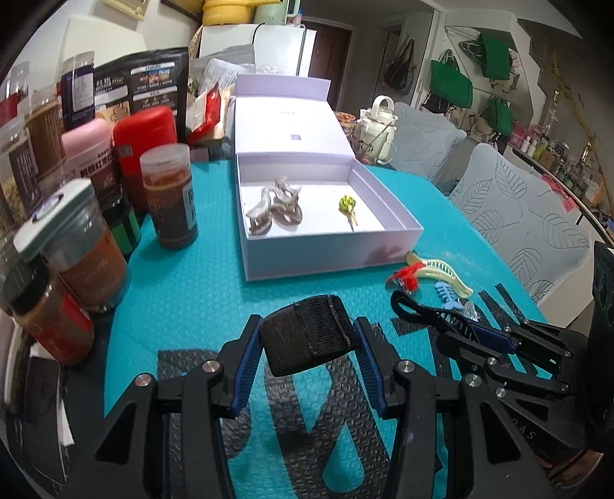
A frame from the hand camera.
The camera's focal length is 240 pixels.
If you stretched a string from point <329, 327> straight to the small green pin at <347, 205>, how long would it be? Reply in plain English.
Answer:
I'd say 29 cm.
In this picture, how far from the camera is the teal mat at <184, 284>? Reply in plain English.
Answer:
Close to 23 cm.
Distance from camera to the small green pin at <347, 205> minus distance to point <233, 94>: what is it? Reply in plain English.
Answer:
I'd say -8 cm.
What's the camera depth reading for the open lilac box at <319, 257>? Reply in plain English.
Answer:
The depth is 26 cm.
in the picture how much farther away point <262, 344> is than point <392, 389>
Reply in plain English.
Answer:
About 3 cm further away.
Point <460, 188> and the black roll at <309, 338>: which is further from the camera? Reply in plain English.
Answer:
Looks like point <460, 188>.
